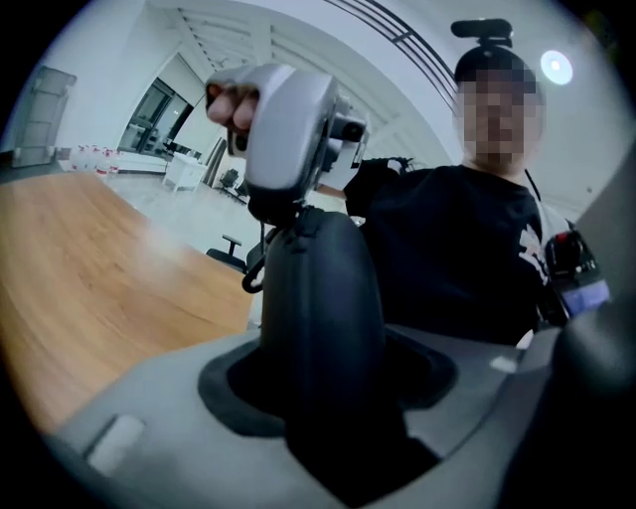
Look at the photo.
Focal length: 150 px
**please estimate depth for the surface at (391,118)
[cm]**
It's roughly 127.0 cm from the lens.

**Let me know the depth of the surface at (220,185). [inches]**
172.5 in or so.

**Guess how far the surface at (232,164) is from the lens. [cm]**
441.8 cm from the camera.

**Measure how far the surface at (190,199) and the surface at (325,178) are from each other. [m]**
Roughly 4.271 m in a straight line.

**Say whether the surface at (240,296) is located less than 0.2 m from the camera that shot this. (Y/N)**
N

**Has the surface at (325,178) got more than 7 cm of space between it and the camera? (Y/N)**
Y

